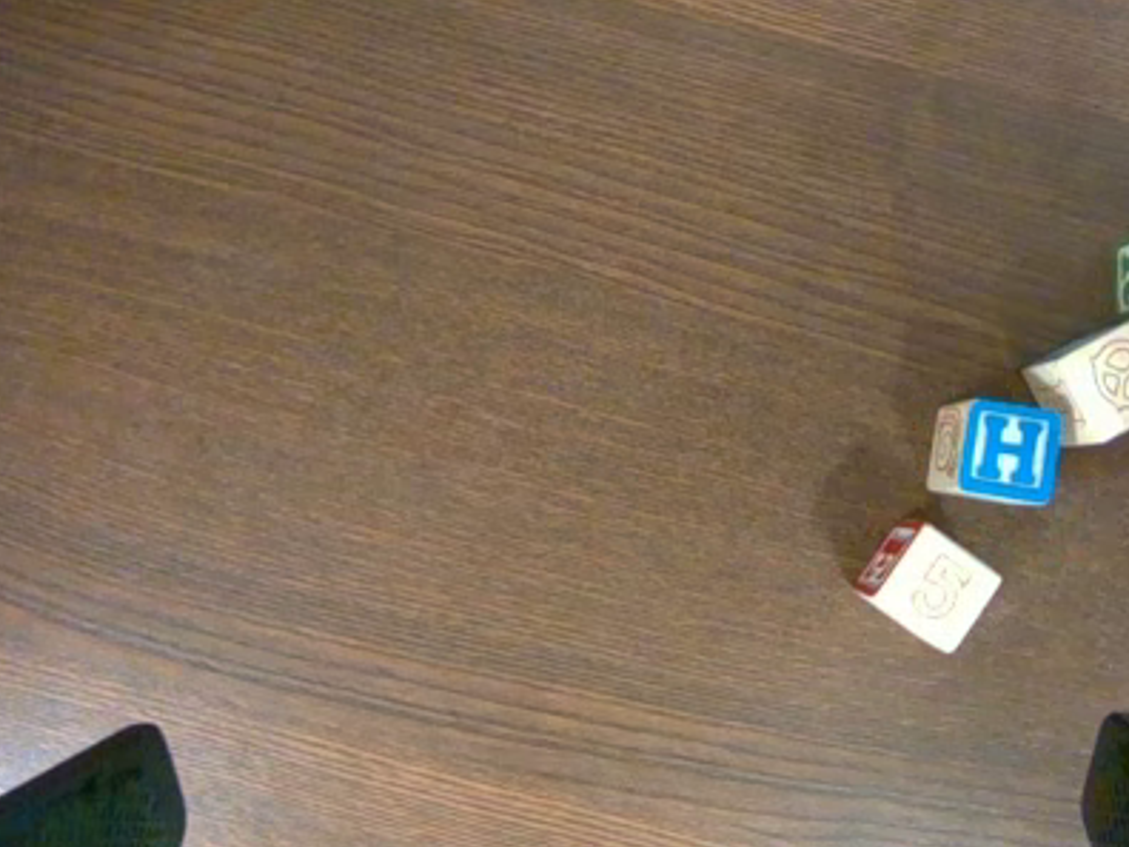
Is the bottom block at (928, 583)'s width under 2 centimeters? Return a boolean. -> false
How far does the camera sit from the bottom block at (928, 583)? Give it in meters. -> around 0.292 meters
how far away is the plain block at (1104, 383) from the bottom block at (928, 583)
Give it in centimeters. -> around 8.5 centimeters
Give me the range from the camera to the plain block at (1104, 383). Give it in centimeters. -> around 29.4 centimeters
